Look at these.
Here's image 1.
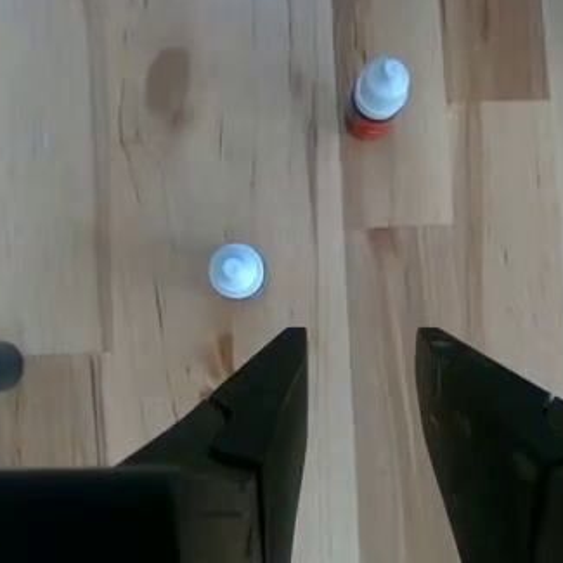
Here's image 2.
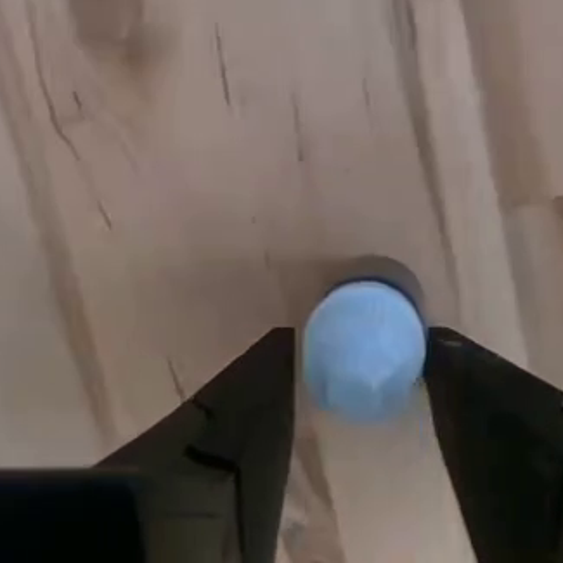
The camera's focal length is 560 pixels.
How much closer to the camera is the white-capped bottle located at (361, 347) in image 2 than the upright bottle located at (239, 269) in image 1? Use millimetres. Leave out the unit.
82

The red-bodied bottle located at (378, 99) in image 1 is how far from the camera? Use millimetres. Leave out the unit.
185

